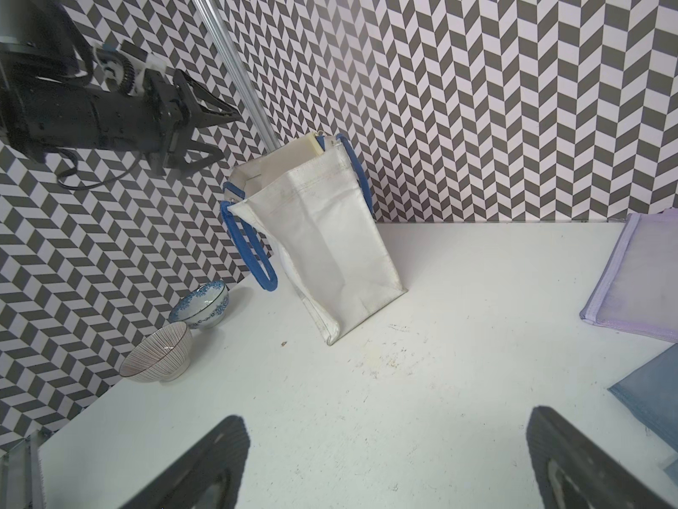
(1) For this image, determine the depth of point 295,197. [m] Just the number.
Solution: 0.381
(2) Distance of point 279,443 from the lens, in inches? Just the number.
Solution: 13.2
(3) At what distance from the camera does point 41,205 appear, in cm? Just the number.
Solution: 57.0
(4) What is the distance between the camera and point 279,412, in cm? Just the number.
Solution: 37.2
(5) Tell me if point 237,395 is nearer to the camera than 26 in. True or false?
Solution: true
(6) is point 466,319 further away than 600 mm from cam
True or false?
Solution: false
